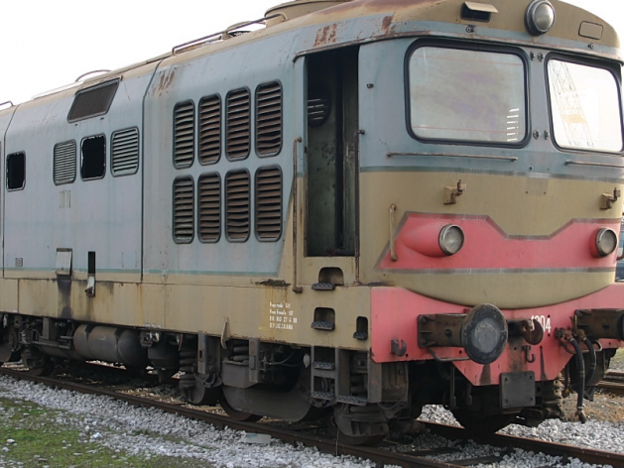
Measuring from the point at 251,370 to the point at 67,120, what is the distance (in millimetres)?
4960

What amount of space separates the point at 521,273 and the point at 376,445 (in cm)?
196

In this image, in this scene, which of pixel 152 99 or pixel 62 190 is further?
pixel 62 190

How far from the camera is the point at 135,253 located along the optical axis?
34.0 feet

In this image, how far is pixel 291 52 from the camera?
8.20 m

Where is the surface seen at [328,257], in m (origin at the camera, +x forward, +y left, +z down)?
(7.76, -0.14, 0.19)

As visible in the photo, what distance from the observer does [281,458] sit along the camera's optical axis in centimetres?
796

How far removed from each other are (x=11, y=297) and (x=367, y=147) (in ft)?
24.3

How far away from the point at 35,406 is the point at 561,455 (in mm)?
6006

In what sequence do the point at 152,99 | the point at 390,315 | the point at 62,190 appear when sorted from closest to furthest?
the point at 390,315, the point at 152,99, the point at 62,190

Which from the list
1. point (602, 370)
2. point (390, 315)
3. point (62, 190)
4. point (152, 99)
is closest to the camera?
point (390, 315)

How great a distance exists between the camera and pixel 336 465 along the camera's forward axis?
25.1 ft

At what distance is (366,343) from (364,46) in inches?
93.7

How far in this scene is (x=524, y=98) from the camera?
793 centimetres

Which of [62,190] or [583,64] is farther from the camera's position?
[62,190]

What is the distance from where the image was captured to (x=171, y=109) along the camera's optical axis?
9.79 meters

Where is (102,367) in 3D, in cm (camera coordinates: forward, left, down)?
(1395, 308, 197)

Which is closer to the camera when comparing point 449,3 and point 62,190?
point 449,3

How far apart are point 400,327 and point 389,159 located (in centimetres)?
132

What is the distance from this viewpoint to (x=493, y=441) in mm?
8526

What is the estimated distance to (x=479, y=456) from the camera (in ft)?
26.8

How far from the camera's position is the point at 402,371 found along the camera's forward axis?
743 cm

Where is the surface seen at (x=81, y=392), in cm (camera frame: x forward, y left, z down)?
(1209, 294, 202)
